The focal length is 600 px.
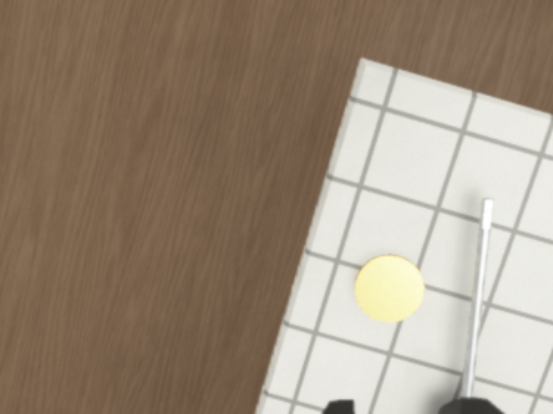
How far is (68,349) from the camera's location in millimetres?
980

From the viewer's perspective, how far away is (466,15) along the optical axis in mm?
805

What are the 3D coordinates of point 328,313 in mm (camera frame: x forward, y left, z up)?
(224, -19, -39)

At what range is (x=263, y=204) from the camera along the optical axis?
89.6cm

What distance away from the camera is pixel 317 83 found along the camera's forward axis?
84.8cm

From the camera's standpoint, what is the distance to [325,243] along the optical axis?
219mm

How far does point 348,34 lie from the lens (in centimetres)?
82.8

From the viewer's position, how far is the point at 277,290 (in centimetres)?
92.4

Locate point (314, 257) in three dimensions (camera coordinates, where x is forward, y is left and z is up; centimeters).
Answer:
(22.0, -1.4, -1.8)

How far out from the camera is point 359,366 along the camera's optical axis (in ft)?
0.748

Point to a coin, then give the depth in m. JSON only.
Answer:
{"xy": [388, 288], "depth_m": 0.218}

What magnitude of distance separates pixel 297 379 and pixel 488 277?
0.081 metres
